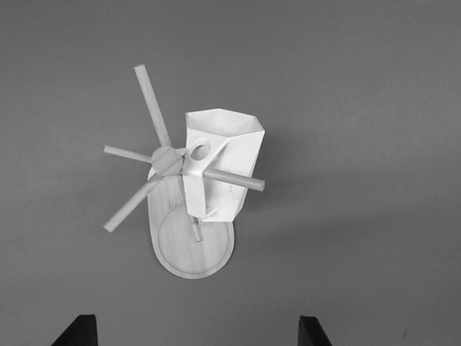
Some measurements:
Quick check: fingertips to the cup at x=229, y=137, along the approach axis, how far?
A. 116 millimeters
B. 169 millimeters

B

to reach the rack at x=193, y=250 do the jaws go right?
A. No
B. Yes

A

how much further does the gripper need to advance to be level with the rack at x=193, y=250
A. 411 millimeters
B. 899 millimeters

A

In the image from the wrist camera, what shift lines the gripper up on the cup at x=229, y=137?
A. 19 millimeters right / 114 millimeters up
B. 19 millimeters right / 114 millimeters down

A

